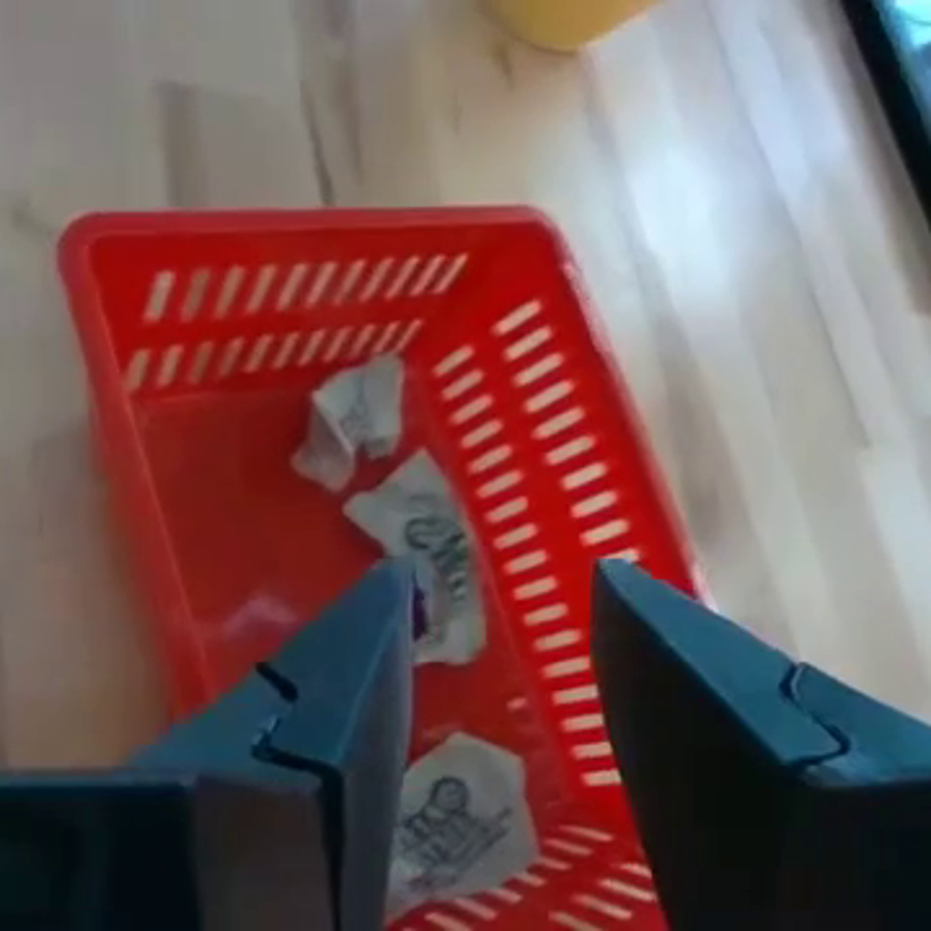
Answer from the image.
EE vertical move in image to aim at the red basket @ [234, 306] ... up
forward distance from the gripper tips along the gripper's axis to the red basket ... 7.4 centimetres
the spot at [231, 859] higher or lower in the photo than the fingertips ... lower
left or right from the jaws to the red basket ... left
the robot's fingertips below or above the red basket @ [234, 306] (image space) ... below
